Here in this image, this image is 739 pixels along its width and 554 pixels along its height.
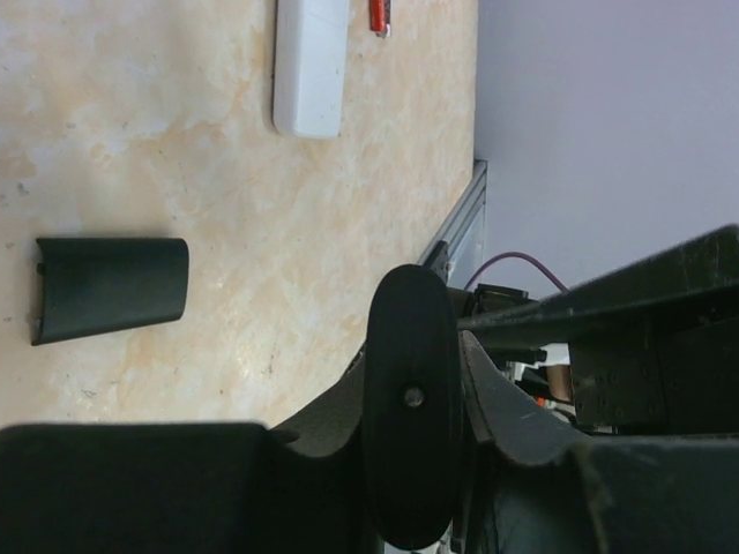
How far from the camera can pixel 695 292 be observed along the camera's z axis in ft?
0.504

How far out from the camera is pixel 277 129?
29.0 cm

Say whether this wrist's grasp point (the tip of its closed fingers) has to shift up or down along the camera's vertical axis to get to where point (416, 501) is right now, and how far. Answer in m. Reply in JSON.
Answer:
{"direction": "down", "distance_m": 0.017}

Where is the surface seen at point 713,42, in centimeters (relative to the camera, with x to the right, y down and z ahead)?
(41.2, -28.3, 55.0)

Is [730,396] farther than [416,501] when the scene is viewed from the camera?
Yes

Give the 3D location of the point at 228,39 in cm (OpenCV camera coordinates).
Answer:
(-6.7, -11.5, 24.9)

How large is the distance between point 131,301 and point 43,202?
0.050 m

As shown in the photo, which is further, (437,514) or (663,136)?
(663,136)

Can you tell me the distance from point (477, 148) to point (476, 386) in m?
0.718

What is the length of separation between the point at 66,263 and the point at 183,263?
0.050 meters

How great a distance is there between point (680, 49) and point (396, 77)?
40.1 centimetres

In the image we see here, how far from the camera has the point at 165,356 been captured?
255 millimetres

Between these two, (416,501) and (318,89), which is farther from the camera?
(318,89)

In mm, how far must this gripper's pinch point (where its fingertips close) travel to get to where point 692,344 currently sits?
94

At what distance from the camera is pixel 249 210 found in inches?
11.43

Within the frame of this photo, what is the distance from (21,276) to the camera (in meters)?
0.187

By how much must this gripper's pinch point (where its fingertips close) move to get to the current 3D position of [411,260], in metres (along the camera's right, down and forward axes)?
(0.031, -0.038, 0.408)

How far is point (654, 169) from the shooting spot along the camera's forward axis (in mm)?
666

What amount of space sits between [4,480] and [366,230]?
1.326 feet

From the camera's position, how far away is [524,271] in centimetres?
86.3

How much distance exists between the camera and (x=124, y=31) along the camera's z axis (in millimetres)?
201

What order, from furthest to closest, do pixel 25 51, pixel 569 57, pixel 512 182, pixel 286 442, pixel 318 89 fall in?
1. pixel 512 182
2. pixel 569 57
3. pixel 318 89
4. pixel 25 51
5. pixel 286 442

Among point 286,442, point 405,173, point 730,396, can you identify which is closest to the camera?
point 286,442

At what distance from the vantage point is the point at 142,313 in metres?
0.225

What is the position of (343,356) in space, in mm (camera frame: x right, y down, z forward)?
(-21, 69, 443)

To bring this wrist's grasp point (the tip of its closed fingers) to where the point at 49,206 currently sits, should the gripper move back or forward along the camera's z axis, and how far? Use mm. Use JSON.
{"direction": "forward", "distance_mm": 42}

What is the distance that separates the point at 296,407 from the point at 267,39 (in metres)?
0.253
